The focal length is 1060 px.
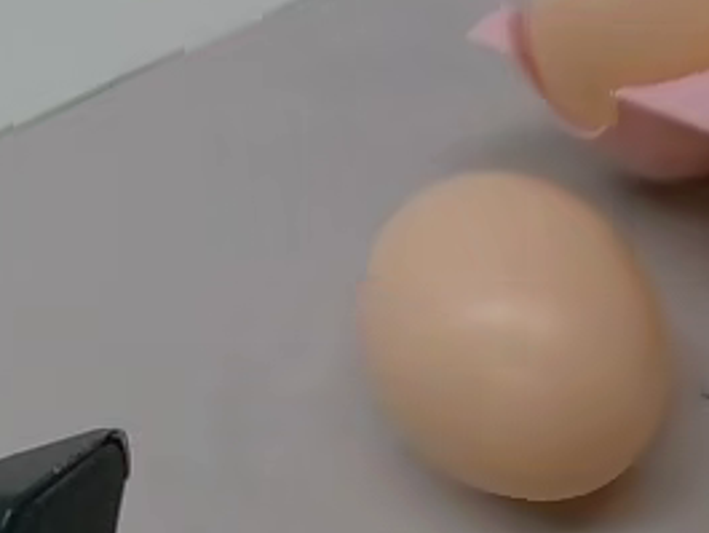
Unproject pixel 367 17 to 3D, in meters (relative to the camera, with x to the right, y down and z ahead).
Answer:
(0.003, -0.057, 0.255)

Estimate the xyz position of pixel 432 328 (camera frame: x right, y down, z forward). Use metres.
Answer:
(0.010, 0.008, 0.132)

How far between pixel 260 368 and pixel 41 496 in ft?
0.314

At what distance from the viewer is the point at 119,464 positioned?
9.7cm

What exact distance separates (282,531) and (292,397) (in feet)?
0.084

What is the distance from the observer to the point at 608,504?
13.8 cm

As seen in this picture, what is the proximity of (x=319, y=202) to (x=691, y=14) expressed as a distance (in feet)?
0.252

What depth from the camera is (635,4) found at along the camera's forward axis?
156mm

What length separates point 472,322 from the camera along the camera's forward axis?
0.128 m

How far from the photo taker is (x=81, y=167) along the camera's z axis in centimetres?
23.5

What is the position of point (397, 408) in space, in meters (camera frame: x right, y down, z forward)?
(0.006, 0.019, 0.139)

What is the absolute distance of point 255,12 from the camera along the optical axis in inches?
10.66

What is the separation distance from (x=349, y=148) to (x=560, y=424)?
0.101 metres

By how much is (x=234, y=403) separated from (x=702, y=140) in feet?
0.269

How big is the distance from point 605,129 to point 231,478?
7.9cm

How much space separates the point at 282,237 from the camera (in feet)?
0.648

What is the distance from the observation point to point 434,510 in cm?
14.4

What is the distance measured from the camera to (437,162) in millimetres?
204
